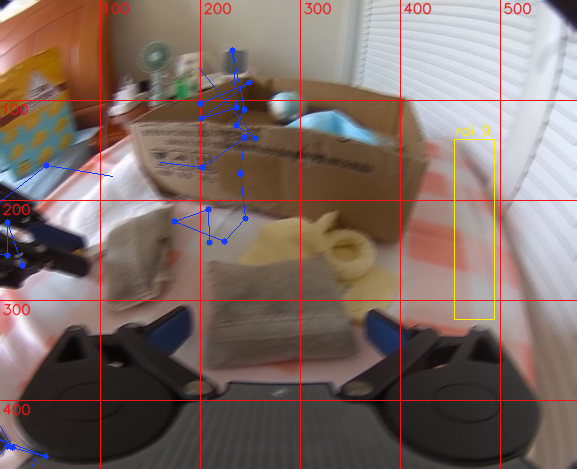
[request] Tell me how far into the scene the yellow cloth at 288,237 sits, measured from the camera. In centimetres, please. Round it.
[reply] 17
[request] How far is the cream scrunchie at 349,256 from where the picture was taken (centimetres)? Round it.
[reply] 19
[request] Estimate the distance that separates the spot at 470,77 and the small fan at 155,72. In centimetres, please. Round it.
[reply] 80
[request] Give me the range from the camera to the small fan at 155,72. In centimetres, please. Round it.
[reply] 62
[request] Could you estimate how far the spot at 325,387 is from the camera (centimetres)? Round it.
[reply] 6
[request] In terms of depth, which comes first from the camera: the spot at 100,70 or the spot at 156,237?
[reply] spot at 156,237
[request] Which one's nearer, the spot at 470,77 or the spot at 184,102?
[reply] spot at 184,102
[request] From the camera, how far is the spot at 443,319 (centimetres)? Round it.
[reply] 15
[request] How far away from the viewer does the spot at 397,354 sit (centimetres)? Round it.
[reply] 8
